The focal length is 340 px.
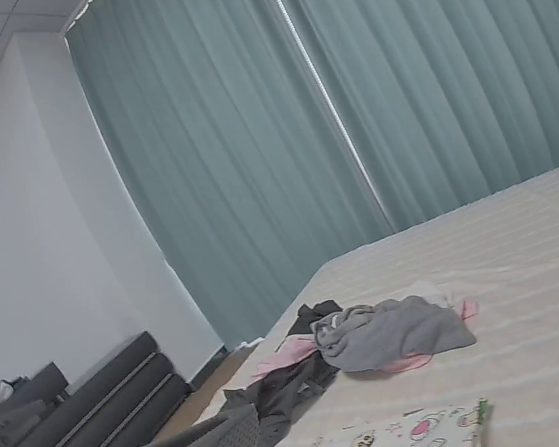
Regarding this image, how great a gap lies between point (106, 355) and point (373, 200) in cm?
190.4

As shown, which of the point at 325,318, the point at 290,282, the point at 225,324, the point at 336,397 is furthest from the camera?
the point at 225,324

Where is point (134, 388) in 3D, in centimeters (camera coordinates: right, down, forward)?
(-97.3, 100.0, 212.1)

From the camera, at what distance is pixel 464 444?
0.326m

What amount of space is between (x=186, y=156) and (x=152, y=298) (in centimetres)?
99.6

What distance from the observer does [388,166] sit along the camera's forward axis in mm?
1757

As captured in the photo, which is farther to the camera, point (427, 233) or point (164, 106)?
point (164, 106)

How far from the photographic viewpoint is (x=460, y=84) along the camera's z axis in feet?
4.798

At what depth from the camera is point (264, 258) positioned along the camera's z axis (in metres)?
2.312

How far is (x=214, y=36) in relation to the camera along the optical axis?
6.580 ft

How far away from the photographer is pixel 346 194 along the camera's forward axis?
190.7 centimetres

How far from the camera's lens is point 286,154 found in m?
2.002

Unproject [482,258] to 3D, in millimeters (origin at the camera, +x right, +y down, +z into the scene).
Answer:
(541, 95, 821)

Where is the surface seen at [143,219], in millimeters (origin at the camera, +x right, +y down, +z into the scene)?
(-1038, -35, 2713)

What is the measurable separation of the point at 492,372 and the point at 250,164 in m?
1.860

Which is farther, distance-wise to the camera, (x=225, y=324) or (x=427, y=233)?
(x=225, y=324)

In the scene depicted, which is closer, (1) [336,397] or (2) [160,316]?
(1) [336,397]

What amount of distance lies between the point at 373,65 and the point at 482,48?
55.5 centimetres

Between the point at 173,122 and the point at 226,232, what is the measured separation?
793mm

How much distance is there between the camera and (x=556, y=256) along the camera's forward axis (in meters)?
0.592

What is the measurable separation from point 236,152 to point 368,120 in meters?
0.828

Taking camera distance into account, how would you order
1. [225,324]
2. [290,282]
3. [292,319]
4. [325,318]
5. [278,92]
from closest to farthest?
[325,318], [292,319], [278,92], [290,282], [225,324]

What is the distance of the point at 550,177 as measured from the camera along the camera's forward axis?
1.048 m
